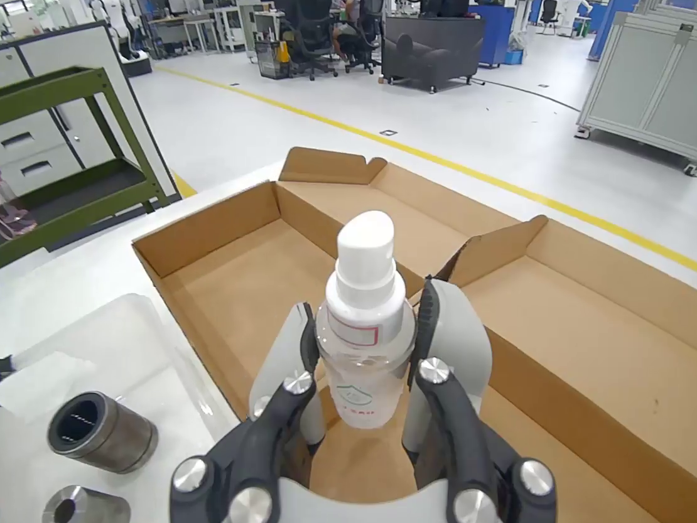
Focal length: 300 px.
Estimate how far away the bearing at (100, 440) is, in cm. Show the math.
True span ≈ 5.4 cm
Edge pixels: (91, 465), (115, 400)
Apparent span = √((115 - 91)² + (465 - 400)²) = 69 px
Distance from the camera = focal length · true span / apparent span = 300 · 5.4 / 69 = 23.5 cm
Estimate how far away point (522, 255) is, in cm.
40.0
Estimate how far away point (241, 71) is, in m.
4.006
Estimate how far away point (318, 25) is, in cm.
346.1
